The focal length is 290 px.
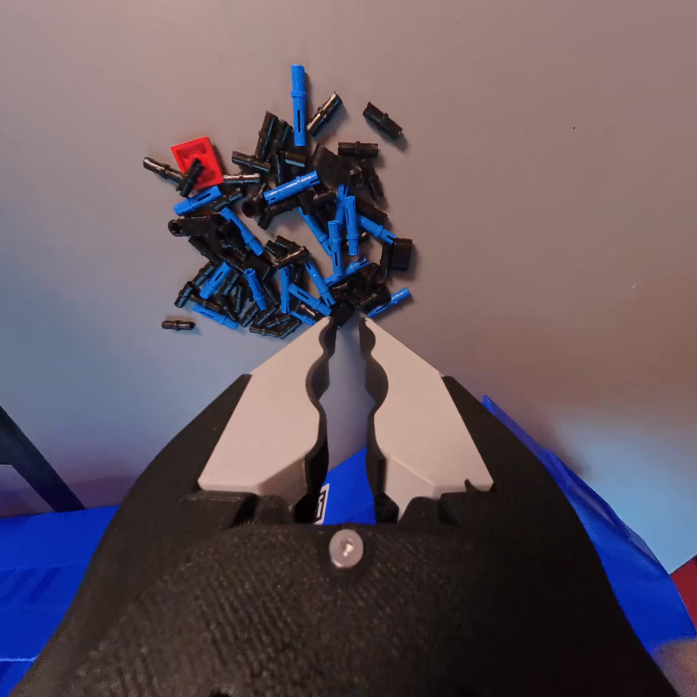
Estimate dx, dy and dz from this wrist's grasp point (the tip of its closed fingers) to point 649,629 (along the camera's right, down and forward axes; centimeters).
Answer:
(18.5, 18.7, 2.7)

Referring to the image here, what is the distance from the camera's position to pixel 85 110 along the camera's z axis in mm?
116

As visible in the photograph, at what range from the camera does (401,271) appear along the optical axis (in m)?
0.15

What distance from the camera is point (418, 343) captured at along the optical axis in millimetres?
169

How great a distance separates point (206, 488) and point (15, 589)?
0.29 m

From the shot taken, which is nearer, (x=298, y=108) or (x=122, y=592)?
(x=122, y=592)

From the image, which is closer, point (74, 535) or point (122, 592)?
point (122, 592)

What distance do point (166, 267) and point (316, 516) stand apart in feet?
0.59

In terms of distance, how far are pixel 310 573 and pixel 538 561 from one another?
40mm

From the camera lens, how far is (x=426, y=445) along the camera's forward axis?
0.07 meters

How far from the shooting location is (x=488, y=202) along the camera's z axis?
12.9 centimetres

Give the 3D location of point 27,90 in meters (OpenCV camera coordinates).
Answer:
(-0.125, -0.100, 0.113)

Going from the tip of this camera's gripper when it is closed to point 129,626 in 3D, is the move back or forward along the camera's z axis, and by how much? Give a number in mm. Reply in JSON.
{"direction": "back", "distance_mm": 111}

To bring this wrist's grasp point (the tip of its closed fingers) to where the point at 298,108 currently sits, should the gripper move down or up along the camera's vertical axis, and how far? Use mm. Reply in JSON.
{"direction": "up", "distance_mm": 76}

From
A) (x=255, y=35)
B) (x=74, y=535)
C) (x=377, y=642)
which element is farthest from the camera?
(x=74, y=535)

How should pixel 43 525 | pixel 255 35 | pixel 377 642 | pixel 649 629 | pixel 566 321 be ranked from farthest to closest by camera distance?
pixel 43 525 → pixel 649 629 → pixel 566 321 → pixel 255 35 → pixel 377 642

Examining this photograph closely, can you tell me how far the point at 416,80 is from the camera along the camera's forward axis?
108 mm

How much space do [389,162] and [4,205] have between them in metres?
0.18

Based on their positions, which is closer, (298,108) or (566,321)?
(298,108)

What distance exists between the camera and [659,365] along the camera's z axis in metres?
0.17

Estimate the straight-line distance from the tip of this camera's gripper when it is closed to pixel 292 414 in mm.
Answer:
80

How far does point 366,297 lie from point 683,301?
0.530 feet

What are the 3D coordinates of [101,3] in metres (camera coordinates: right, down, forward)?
(-0.085, -0.118, 0.100)

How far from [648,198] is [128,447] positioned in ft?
1.14

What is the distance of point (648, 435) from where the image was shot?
0.20 metres

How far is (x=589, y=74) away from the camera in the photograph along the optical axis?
0.11m

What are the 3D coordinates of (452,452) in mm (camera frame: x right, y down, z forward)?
(25, 25, 71)
